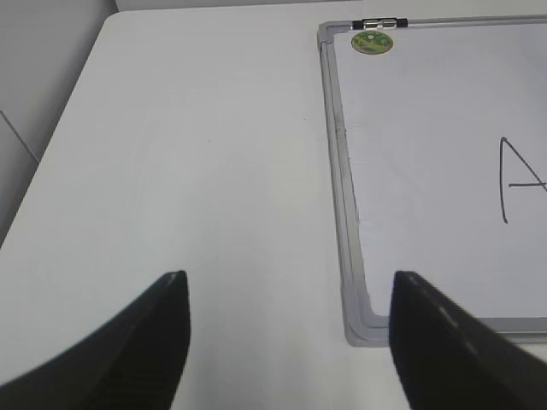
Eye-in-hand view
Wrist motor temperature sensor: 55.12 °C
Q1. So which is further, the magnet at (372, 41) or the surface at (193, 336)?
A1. Probably the magnet at (372, 41).

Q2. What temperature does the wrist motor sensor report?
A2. The wrist motor sensor reports a temperature of 55.12 °C.

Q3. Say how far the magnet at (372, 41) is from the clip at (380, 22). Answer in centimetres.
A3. The distance is about 5.0 cm.

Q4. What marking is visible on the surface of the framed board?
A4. Dark strokes resembling part of a capital letter A are visible on the board.

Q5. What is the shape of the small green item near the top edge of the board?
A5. The small green item is oval.

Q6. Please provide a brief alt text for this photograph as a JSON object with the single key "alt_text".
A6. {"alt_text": "A grey-framed whiteboard lying on a plain white surface, with two dark, blurred gripper fingers in the foreground."}

